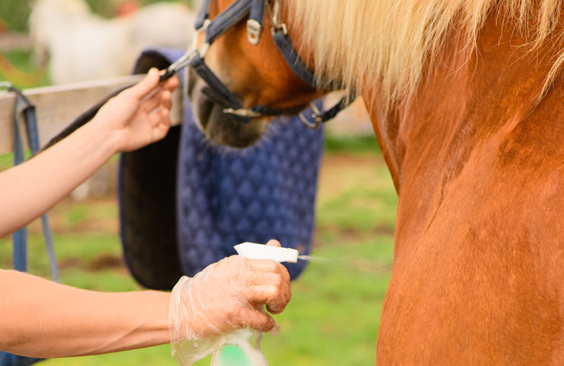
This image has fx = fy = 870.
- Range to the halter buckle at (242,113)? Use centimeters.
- about 150 cm
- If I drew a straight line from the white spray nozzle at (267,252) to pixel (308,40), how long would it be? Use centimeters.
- about 37 cm
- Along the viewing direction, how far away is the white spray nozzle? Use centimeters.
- about 109 cm
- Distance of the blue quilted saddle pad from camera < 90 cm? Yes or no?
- no
